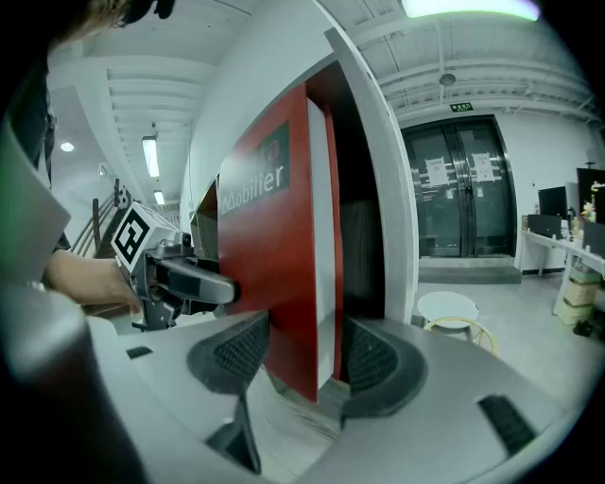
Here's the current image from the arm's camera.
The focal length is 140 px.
The distance from the camera to the book at column 268, row 255 is 0.11 m.
Relative to the camera, the spot at pixel column 176, row 232 sits at a depth of 0.17 m.
Going straight from the spot at pixel column 257, row 171 to the book at column 268, row 255 covers 0.07 m.
From where the picture was taken, the spot at pixel column 358, row 336 is about 0.08 m away.
The z-distance from the camera to the spot at pixel column 257, row 171 is 0.11 m.
Going straight from the spot at pixel column 315, row 167 to the spot at pixel column 321, row 330 covers 0.11 m.
